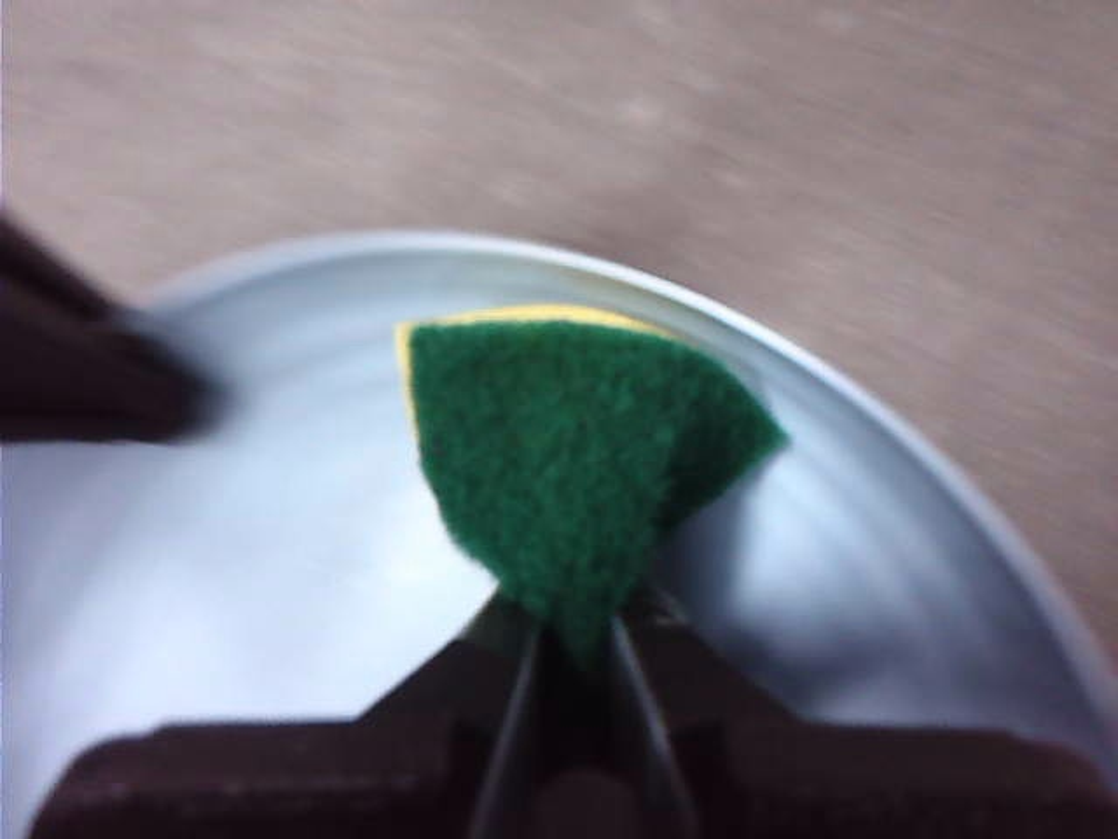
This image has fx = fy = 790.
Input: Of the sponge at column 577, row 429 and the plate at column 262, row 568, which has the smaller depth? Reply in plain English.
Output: The sponge is the nearer one.
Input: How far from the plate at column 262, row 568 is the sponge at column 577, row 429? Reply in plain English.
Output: ~10.2 centimeters
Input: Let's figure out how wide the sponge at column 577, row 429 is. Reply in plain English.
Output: 4.7 centimeters, roughly.
